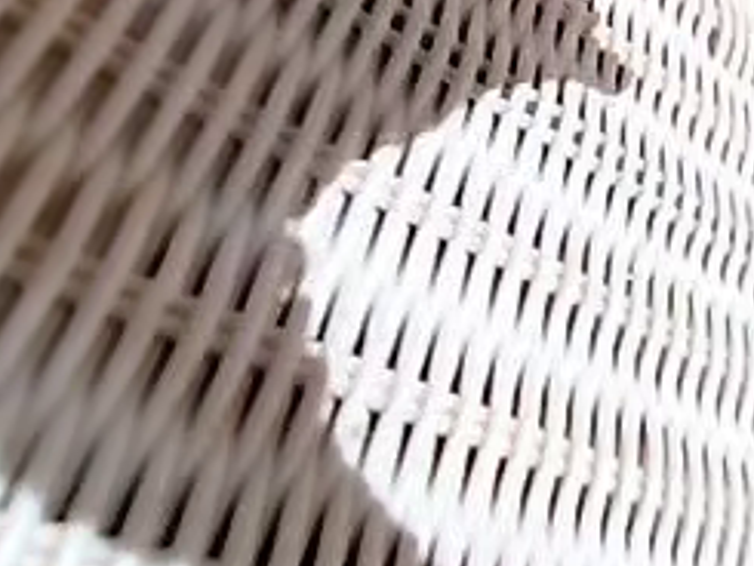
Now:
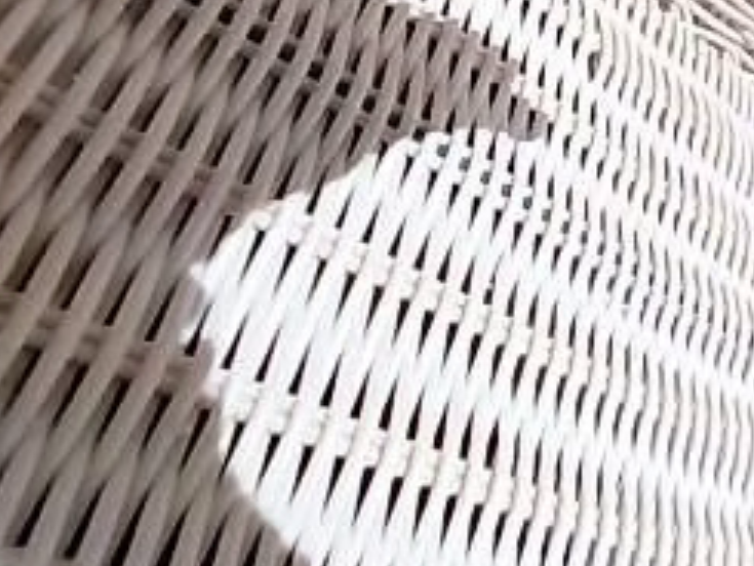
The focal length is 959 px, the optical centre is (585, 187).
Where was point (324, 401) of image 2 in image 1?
[423, 375]
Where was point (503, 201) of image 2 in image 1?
[595, 162]
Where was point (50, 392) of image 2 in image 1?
[138, 367]
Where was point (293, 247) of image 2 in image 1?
[383, 212]
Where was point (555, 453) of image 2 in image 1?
[661, 435]
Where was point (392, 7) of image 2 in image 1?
out of view
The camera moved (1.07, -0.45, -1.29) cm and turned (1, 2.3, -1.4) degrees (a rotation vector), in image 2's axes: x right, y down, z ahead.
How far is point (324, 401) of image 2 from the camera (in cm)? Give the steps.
Match in image 1: (423, 375)
Lens distortion: small
With the camera's turn undone = (423, 375) rotated by (-1, -2.3, 1.4) degrees = (378, 389)
Shift in x = 378 - 324 = 54 px
Pixels from centre = 378 - 585 = -207 px
Depth = (focal length * move right - pixels from centre * move ahead) / shift = (959 * 1.07 - (-207) * (-1.29)) / 54 = (1026.13 - 267.03) / 54 = 759.1 / 54 = 14.1 cm
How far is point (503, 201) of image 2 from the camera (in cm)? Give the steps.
Match in image 1: (595, 162)
Lens distortion: small
With the camera's turn undone = (595, 162) rotated by (-1, -2.3, 1.4) degrees = (557, 179)
Shift in x = 557 - 503 = 54 px
Pixels from centre = 557 - 585 = -28 px
Depth = (focal length * move right - pixels from centre * move ahead) / shift = (959 * 1.07 - (-28) * (-1.29)) / 54 = (1026.13 - 36.12) / 54 = 990.01 / 54 = 18.3 cm
